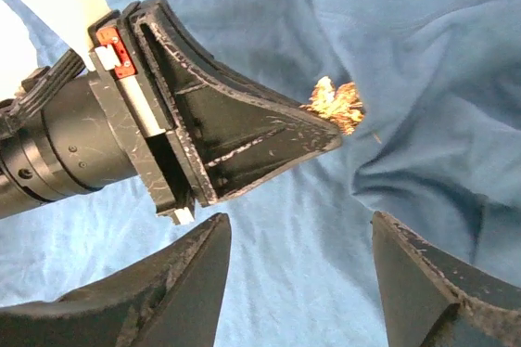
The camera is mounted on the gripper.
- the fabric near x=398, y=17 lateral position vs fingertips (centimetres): 6.1 right
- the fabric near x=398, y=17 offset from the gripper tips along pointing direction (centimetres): 15.4
